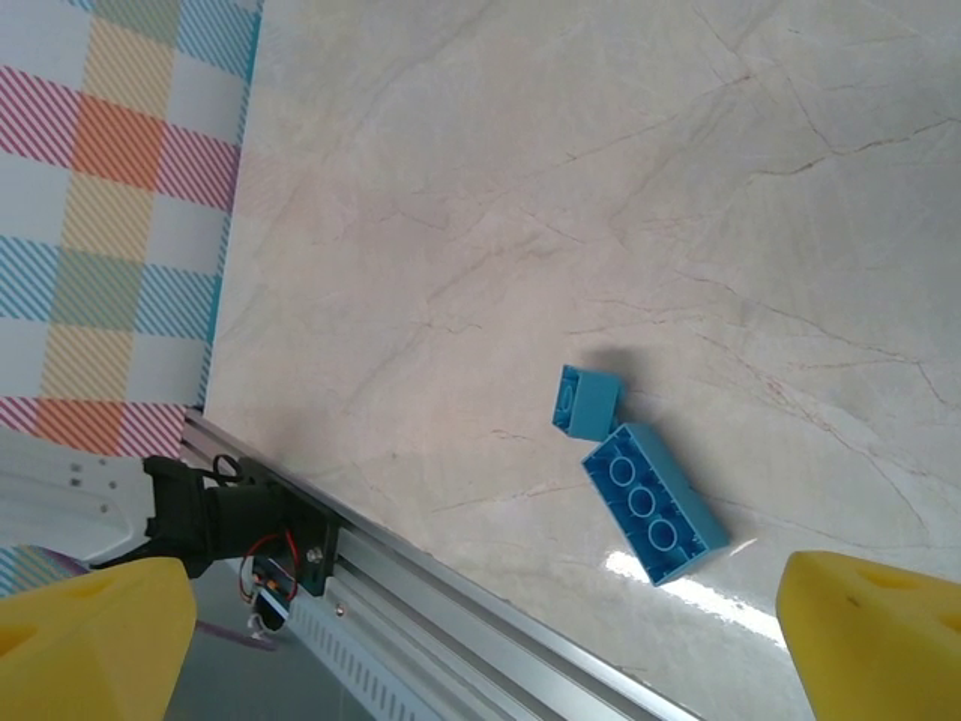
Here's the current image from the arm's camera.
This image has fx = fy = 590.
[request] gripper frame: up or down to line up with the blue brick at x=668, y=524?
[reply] down
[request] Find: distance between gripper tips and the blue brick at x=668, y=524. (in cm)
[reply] 17.5
